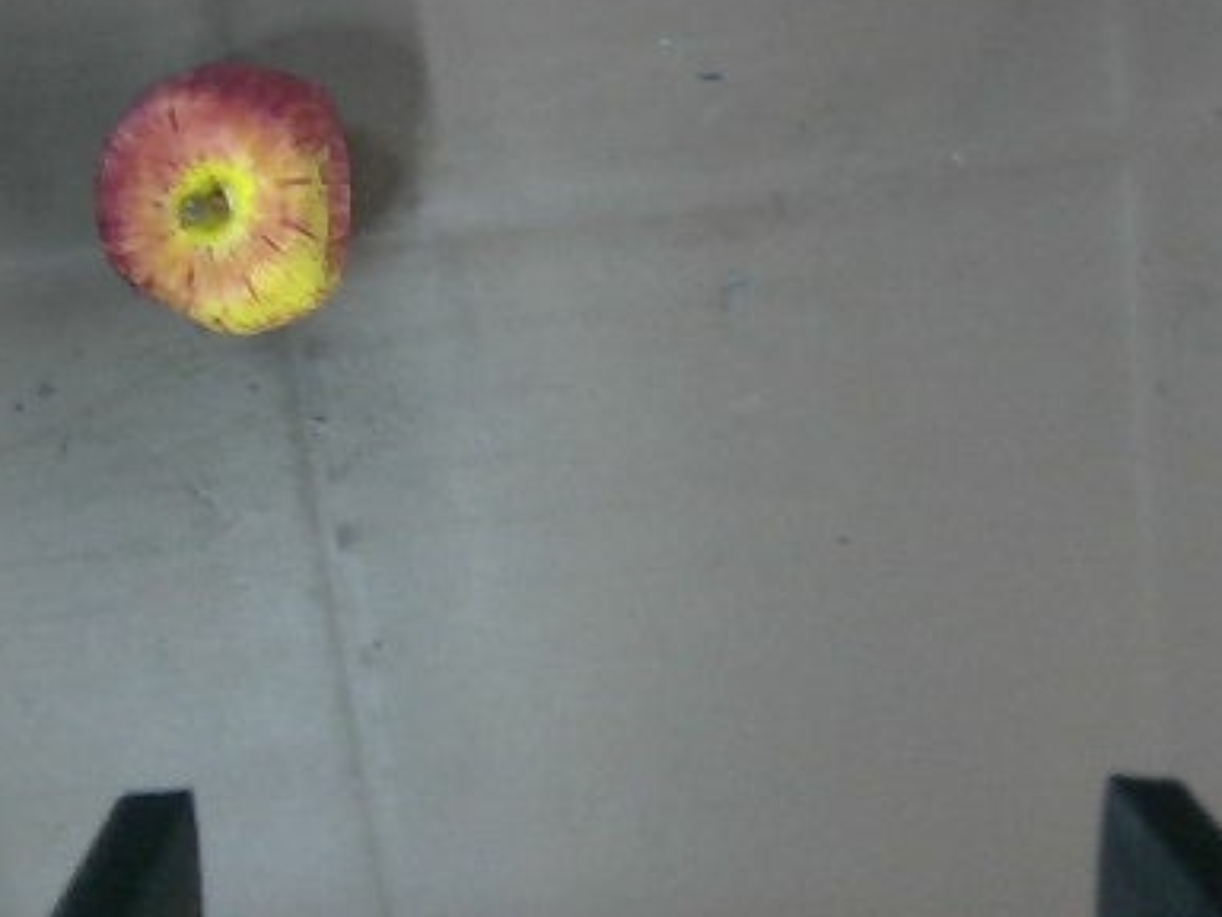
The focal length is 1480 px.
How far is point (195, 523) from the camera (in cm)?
45.1
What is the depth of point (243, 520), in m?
0.450
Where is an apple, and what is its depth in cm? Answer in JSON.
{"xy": [224, 167], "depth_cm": 36.5}
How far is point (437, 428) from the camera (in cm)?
44.0
